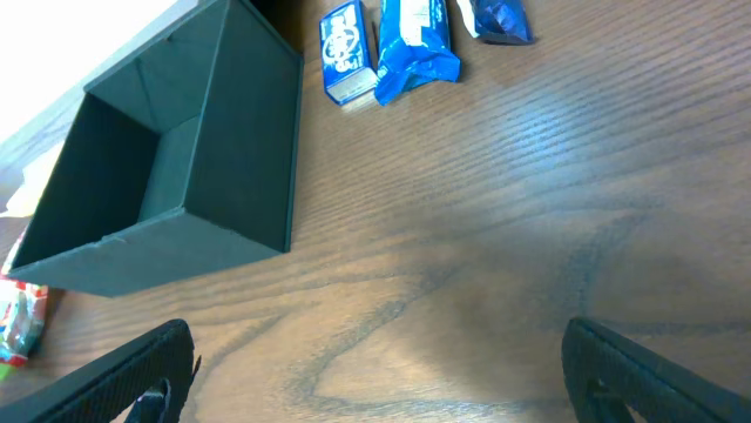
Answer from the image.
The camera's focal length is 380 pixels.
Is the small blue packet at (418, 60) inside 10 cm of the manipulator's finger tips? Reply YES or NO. NO.
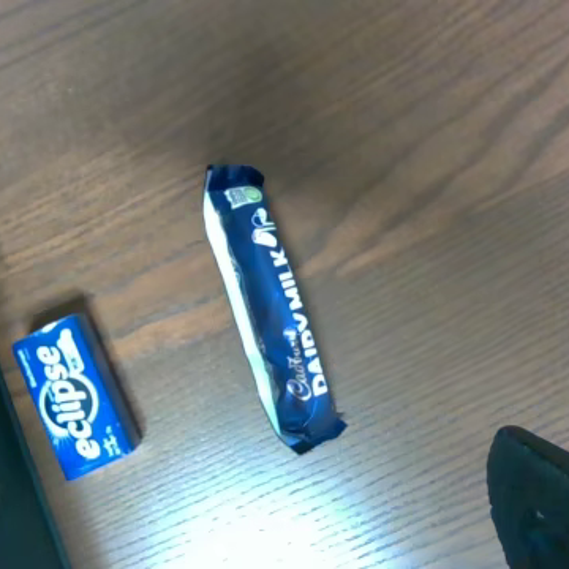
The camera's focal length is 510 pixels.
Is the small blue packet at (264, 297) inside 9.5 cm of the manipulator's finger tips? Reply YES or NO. NO.
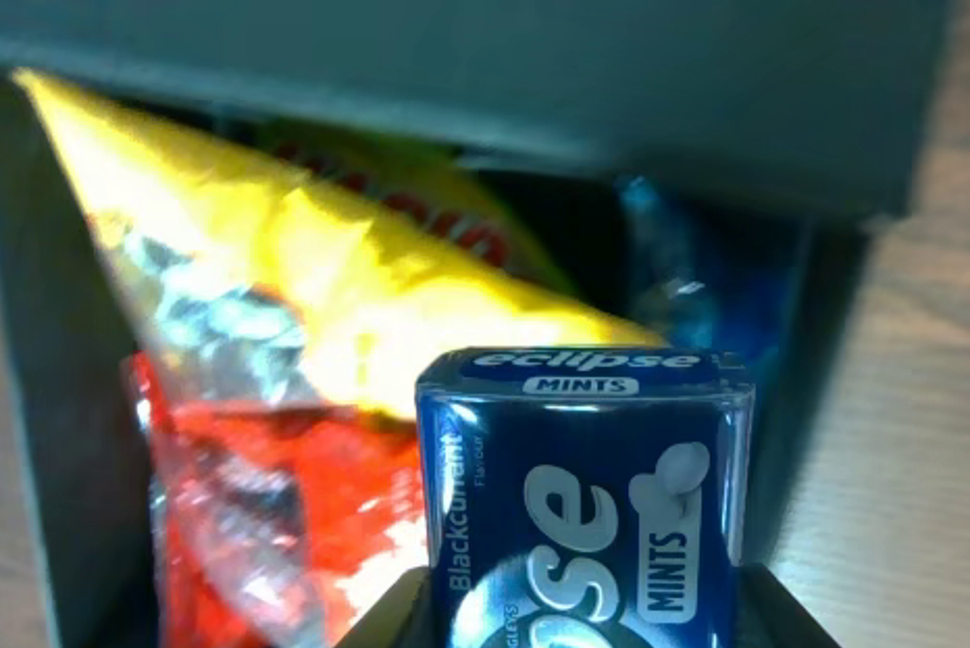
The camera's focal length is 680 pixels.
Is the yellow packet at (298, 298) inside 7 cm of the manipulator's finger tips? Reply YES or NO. NO.
